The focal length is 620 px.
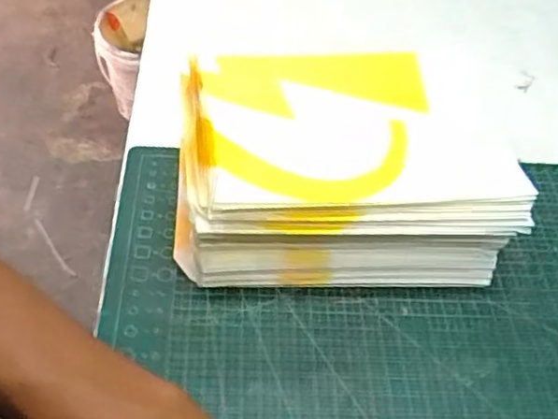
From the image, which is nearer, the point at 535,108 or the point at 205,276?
the point at 205,276

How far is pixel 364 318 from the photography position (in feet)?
1.22

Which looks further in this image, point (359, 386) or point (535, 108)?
point (535, 108)

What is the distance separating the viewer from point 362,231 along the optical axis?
0.34 metres

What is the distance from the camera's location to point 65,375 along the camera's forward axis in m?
0.28

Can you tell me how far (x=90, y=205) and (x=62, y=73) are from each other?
1.566 feet

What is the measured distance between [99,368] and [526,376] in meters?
0.23

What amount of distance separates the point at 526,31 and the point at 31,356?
0.49m

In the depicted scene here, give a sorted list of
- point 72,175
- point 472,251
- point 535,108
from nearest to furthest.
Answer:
point 472,251, point 535,108, point 72,175

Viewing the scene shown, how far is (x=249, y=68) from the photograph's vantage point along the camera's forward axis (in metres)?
0.38

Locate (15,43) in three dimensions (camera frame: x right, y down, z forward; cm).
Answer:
(-70.0, -44.1, 163.8)

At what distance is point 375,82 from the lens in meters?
0.38

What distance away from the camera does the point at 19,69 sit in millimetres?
1604

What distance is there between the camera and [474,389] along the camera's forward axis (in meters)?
0.35

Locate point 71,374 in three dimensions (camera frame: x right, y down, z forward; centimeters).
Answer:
(-9.3, 7.4, 27.7)

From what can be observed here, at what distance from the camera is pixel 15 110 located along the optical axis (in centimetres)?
155.5

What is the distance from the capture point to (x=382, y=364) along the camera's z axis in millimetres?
354

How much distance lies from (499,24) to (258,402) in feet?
1.35

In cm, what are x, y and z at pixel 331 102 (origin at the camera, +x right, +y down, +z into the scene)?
(3.2, -6.6, 38.4)

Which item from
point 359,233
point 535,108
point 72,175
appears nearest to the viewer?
point 359,233

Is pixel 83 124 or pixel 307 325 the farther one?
pixel 83 124

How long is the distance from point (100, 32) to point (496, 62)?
1.01 m
